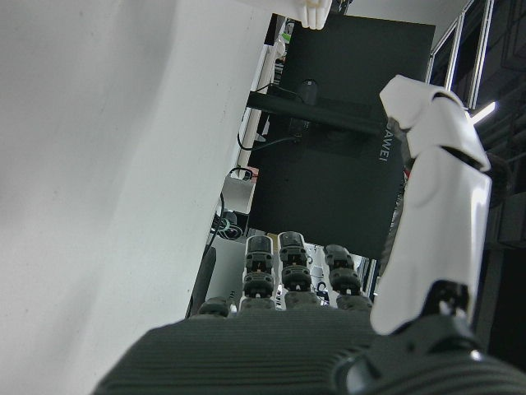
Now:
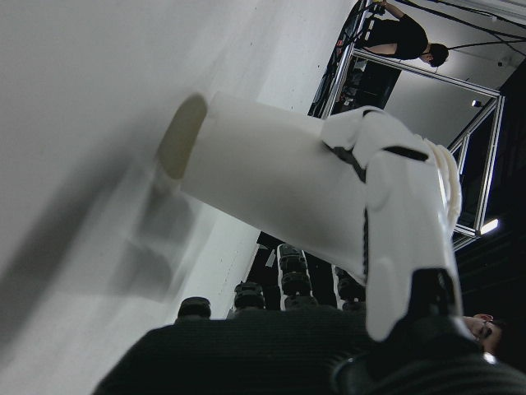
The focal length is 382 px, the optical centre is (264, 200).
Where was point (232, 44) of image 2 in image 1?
out of view
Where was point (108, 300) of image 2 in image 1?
[142, 41]
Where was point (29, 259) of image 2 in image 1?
out of view
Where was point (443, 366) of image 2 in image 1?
on the gripper
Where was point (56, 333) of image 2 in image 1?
[117, 38]
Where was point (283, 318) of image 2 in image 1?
on the gripper
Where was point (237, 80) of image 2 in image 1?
out of view
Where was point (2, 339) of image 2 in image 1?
[94, 14]
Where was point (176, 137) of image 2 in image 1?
out of view
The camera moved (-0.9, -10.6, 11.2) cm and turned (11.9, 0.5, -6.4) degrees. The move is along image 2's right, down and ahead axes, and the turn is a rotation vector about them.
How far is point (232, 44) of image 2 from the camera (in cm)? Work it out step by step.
Match in image 1: out of view, so can't triangulate
Depth: about 20.4 cm
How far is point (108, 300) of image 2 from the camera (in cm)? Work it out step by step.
Match in image 1: (142, 41)
Lens distortion: small
With the camera's turn undone = (142, 41) rotated by (-11.9, -0.5, 6.4) degrees = (159, 116)
Shift in y = 116 - 300 = -184 px
Pixels from centre = 116 - 200 = -84 px
Depth = (focal length * move down - pixels from centre * move ahead) / shift = (382 * (-10.6) - (-84) * 11.2) / (-184) = (-4049.2 - (-940.8)) / (-184) = -3108.4 / (-184) = 16.9 cm
